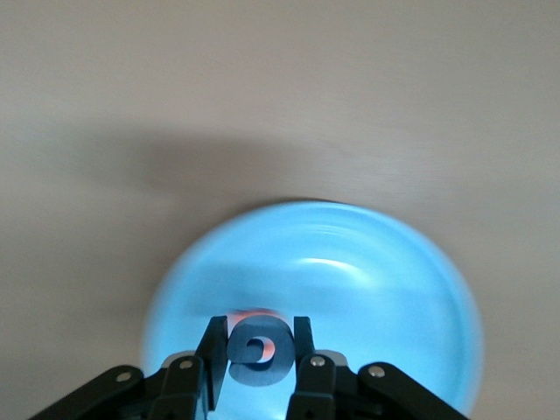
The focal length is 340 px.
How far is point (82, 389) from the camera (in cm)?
10.2
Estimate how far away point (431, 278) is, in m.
0.202
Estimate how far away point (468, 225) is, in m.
0.220
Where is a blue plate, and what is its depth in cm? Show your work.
Pixel: (383, 297)
Opposite edges: (165, 279), (479, 318)
Apparent size = sqrt((479 - 165)^2 + (318 - 279)^2) = 316 px
Real size ≈ 21.1 cm
Distance from the camera = focal length * real size / apparent size = 340 * 21.1 / 316 = 22.7 cm
